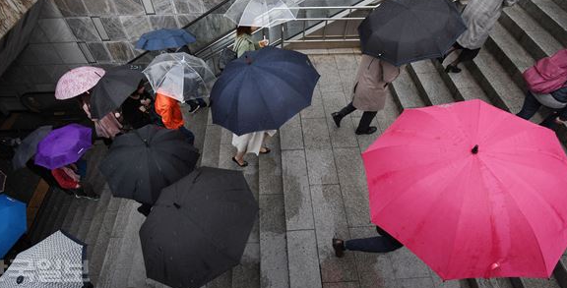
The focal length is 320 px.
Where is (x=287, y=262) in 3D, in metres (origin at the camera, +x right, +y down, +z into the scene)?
(0.06, 1.61, 4.37)

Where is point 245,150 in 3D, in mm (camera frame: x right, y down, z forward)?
(-617, 113, 5238)

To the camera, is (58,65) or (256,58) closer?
(256,58)

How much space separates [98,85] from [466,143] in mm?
5013

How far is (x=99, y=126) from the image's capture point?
5.59 metres

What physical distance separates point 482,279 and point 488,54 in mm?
4191

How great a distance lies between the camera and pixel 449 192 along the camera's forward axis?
8.00 ft

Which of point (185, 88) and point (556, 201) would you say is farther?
point (185, 88)

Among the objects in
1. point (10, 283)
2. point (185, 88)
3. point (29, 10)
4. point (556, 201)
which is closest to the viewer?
point (556, 201)

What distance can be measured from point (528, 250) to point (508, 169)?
0.58m

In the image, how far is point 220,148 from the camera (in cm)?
604

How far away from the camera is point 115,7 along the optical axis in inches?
316

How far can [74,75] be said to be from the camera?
18.8 ft

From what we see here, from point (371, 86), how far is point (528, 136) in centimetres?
224

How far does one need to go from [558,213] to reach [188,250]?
303 cm

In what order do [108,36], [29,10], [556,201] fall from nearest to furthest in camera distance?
[556,201] → [29,10] → [108,36]

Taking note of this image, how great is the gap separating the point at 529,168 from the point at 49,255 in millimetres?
4767

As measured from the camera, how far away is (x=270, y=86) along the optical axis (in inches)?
161

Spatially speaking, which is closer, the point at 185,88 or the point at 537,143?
the point at 537,143

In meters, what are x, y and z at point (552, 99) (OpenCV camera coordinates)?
(3.61, -0.59, 4.47)

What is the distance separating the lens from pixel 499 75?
5.81m

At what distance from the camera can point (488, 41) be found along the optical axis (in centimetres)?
619

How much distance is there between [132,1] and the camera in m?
7.87
